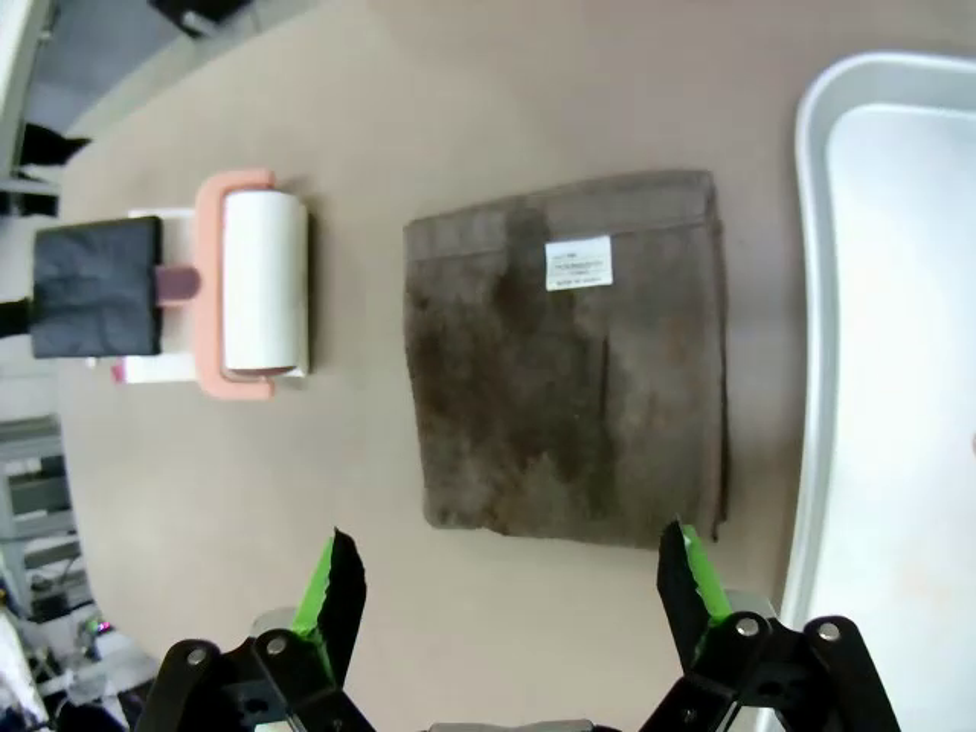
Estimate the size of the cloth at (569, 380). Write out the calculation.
Physical size ≈ 16.8 cm
Opposite edges: (557, 187), (579, 540)
Size in the image = √((579 − 557)² + (540 − 187)²) = 354 px
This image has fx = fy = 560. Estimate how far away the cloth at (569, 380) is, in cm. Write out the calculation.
Depth = focal length × physical size / size in the image = 560 × 16.8 / 354 = 26.6 cm
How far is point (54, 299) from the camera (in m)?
0.261
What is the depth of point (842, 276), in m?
0.203
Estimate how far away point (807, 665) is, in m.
0.077
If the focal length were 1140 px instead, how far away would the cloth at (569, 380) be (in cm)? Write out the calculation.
Depth = focal length × physical size / size in the image = 1140 × 16.8 / 354 = 54.1 cm
